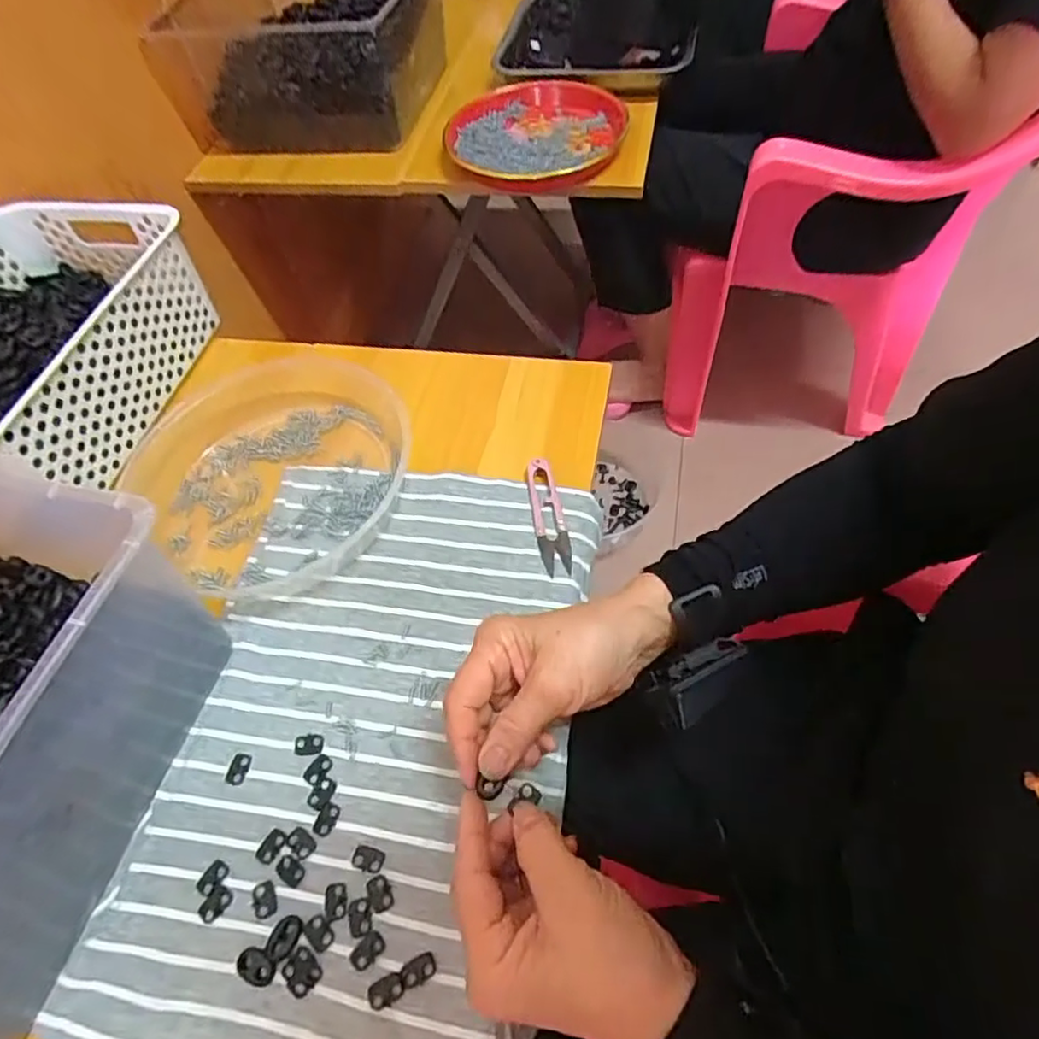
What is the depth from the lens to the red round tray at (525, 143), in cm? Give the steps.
Edges: (443, 145), (628, 118)
Real span across the view ~ 22.9 cm
Span in the image = sqrt((628 - 443)**2 + (145 - 118)**2) = 187 px
Focal length ~ 630 px
Distance from the camera = focal length * real span / span in the image = 630 * 22.9 / 187 = 77.1 cm
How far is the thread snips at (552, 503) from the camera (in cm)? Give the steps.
Edges: (540, 457), (568, 576)
Real span across the view ~ 9.2 cm
Span in the image = sqrt((568 - 540)**2 + (576 - 457)**2) = 122 px
Distance from the camera = focal length * real span / span in the image = 630 * 9.2 / 122 = 47.5 cm
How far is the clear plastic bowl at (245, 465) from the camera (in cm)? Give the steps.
Edges: (169, 557), (392, 388)
Real span across the view ~ 22.9 cm
Span in the image = sqrt((392 - 169)**2 + (557 - 388)**2) = 280 px
Distance from the camera = focal length * real span / span in the image = 630 * 22.9 / 280 = 51.5 cm
